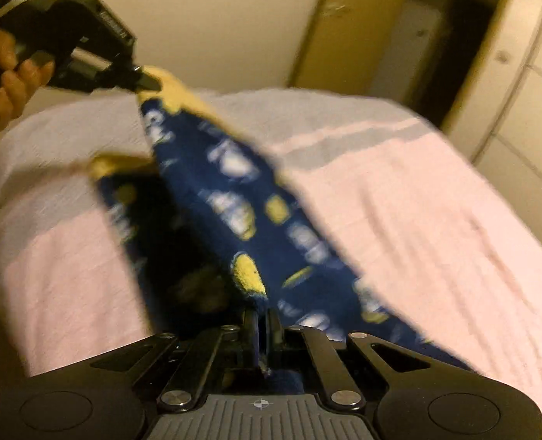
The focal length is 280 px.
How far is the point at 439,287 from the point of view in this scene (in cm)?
36.2

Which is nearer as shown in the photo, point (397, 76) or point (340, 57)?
point (340, 57)

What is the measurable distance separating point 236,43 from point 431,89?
1949 mm

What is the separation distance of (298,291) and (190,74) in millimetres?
1530

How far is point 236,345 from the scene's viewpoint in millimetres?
88

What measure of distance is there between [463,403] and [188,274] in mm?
216

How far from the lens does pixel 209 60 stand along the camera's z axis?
1.404 metres

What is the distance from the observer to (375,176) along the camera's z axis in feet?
1.763

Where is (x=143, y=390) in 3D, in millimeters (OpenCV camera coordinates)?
(-31, 41, 55)

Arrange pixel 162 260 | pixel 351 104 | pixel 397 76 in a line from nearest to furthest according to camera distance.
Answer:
pixel 162 260
pixel 351 104
pixel 397 76

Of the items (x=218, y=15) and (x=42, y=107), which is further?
(x=218, y=15)

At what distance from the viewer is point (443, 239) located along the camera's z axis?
1.510 feet

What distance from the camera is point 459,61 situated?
1.897 m

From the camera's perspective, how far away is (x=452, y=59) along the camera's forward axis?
1.952 metres

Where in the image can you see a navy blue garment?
[238,217]

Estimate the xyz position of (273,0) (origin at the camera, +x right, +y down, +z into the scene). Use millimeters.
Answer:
(39, -1297, 1308)

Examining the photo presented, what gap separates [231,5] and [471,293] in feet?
5.308

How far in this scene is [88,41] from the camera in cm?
18.0

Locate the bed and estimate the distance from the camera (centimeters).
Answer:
(397, 217), 45.7 centimeters
